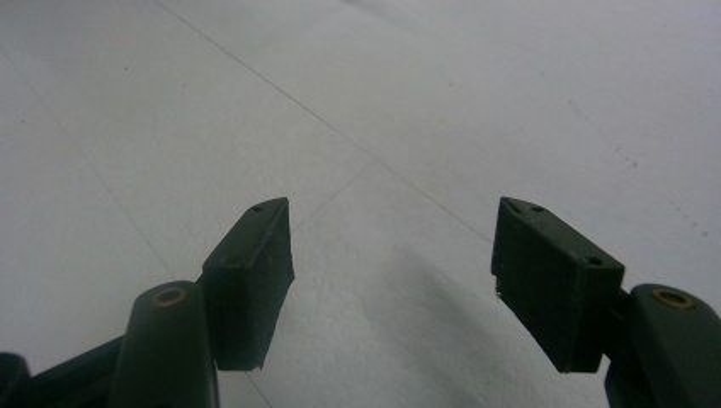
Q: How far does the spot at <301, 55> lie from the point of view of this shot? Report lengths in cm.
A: around 20.8 cm
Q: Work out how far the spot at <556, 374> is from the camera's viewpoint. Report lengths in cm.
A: around 11.6 cm
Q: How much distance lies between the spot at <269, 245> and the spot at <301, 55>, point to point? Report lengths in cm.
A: around 15.9 cm
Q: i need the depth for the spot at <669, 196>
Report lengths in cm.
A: around 14.7 cm
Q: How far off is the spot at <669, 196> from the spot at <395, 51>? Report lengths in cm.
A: around 14.4 cm
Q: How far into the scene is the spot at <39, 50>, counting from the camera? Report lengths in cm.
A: around 22.6 cm
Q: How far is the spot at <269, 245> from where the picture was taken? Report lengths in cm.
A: around 8.0 cm
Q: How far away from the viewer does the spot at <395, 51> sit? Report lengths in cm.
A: around 20.5 cm
